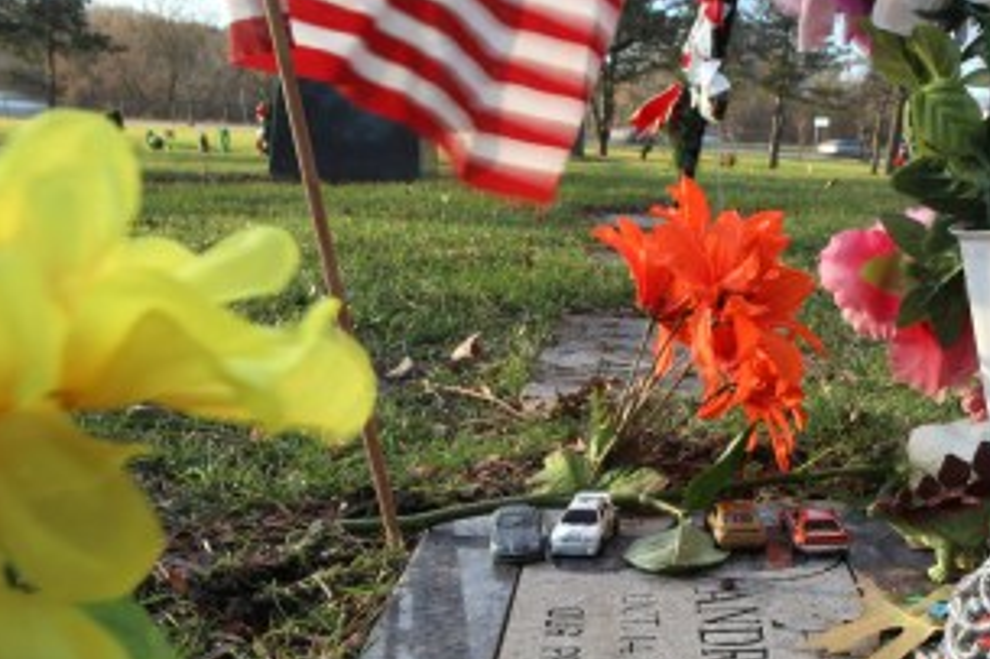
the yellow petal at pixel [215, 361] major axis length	4.6 cm
